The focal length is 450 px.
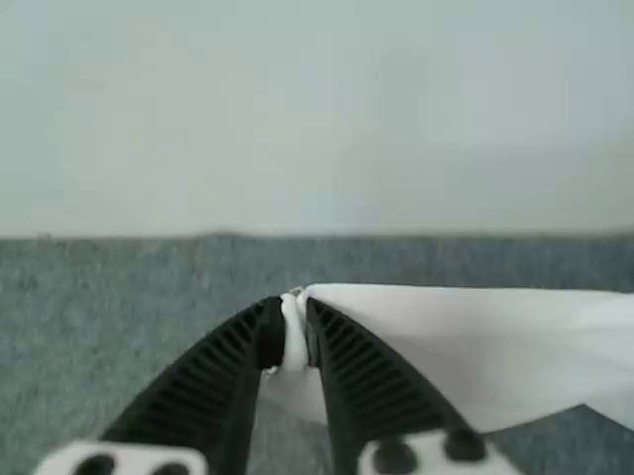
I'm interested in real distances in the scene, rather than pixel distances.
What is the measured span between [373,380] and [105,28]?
0.969ft

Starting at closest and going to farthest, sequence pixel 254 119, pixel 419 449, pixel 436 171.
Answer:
pixel 419 449 → pixel 254 119 → pixel 436 171

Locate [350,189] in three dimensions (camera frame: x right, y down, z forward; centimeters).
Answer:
(3.1, -4.4, 39.8)

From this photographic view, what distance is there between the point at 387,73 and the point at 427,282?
0.196m

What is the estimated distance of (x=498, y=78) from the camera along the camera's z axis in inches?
13.32

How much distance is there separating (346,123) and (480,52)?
0.352 feet

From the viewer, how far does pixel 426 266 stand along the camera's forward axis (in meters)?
0.432

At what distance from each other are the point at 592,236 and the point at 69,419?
0.503m

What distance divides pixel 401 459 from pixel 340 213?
1.167 feet

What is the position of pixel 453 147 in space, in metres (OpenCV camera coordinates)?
(0.115, -0.076, 0.372)

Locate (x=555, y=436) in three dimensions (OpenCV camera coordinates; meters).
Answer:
(0.179, 0.148, 0.335)

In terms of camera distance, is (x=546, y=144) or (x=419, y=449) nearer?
(x=419, y=449)

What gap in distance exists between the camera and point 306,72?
31.7cm

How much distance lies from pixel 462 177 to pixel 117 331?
329 millimetres

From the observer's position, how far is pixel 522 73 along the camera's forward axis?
1.101ft

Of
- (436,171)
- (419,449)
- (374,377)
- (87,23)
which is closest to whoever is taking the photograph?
(419,449)

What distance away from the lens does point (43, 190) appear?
15.54 inches

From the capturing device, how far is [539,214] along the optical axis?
0.444 m

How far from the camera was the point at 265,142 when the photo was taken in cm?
35.5

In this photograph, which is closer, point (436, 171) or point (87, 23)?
point (87, 23)

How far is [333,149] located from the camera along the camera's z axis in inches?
14.28

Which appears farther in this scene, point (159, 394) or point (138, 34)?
point (138, 34)

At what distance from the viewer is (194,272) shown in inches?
16.72
